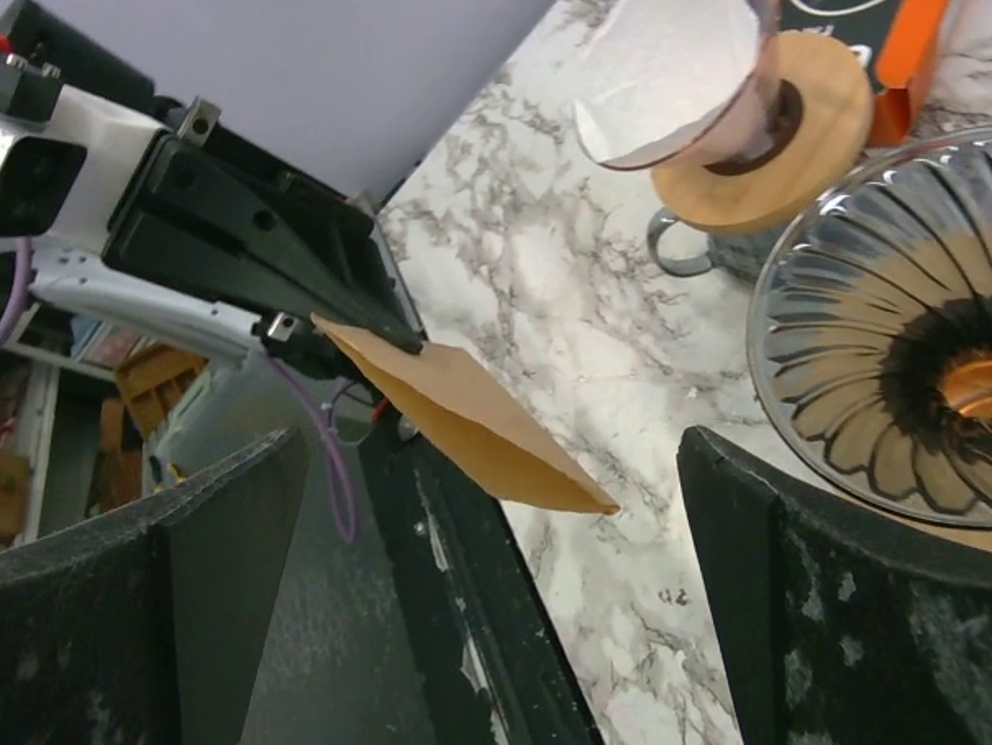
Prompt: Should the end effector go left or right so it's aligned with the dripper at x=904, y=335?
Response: Right.

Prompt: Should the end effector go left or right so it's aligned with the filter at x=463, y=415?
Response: Left.

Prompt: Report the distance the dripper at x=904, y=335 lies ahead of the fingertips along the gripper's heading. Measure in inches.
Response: 2.7 inches.

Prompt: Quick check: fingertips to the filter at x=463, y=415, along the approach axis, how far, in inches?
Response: 1.9 inches.

